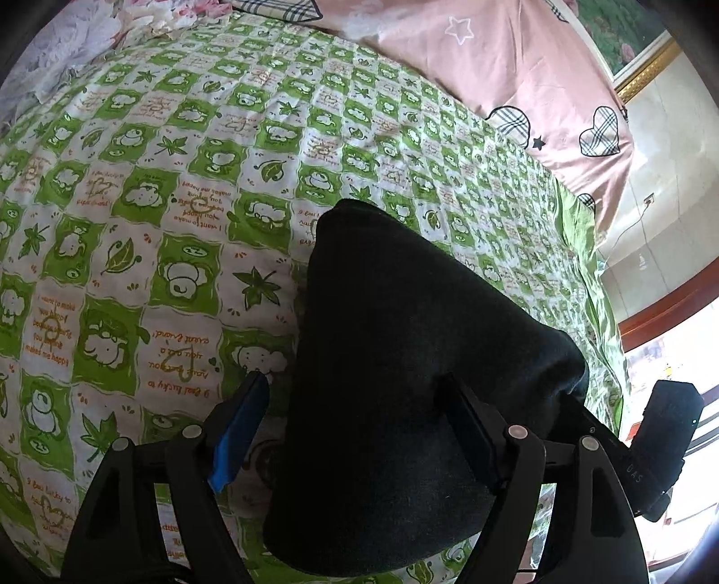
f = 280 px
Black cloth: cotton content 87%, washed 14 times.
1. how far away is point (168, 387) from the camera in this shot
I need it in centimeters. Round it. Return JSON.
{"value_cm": 10}
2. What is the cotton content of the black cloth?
87%
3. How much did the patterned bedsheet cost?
Can't tell from the photo.
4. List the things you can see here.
Black folded cloth, green and white bedsheet, pink fabric, black gripper parts, part of a framed picture, tiled wall
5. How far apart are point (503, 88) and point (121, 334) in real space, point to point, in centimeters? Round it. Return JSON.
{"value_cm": 67}
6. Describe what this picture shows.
A folded piece of black cloth lies on a bed with a green and white patterned sheet, with black gripper parts in front and pink fabric at the far end.
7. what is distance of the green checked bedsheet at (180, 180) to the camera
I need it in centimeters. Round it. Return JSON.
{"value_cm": 14}
